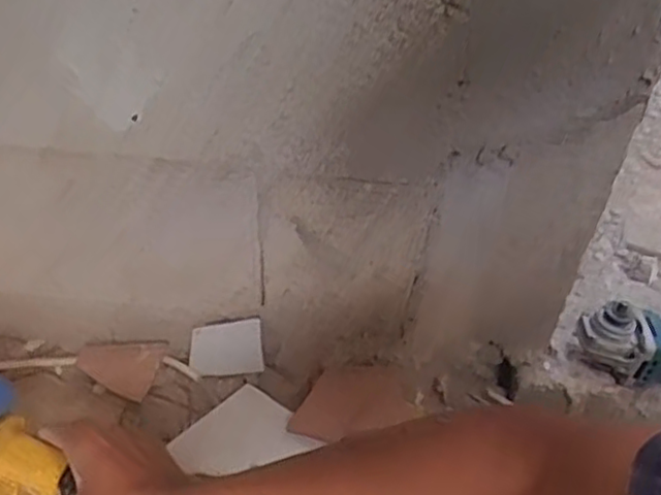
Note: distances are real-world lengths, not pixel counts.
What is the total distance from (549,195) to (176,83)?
0.345 metres

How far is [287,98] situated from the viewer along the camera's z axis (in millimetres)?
609

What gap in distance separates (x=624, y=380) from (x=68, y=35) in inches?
25.42

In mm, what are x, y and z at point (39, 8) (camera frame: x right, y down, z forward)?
(-238, -196, 577)

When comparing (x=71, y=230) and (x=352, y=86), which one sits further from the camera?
(x=71, y=230)

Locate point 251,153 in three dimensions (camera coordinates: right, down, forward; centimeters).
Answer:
(-7.2, -8.6, 64.5)

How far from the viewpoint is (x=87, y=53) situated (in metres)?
0.598

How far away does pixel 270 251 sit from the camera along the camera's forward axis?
716 mm

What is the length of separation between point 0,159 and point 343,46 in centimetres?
34.7

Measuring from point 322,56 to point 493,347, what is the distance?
0.377 m

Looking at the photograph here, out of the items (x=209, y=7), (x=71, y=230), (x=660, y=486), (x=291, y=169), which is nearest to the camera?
(x=660, y=486)

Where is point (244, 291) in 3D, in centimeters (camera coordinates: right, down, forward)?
(-9.2, 4.7, 75.6)

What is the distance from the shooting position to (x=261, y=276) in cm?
74.1

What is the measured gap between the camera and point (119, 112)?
63.0 centimetres

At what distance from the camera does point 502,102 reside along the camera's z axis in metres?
0.593

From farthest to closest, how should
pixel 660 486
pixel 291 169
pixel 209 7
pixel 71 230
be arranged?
1. pixel 71 230
2. pixel 291 169
3. pixel 209 7
4. pixel 660 486

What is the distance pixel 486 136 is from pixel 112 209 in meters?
0.366

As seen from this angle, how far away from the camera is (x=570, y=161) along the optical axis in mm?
621

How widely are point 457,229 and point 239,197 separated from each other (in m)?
0.209

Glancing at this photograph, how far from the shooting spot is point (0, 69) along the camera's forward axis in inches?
24.09

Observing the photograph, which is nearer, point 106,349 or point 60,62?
point 60,62

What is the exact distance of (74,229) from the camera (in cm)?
72.2

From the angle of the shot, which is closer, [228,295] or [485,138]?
[485,138]
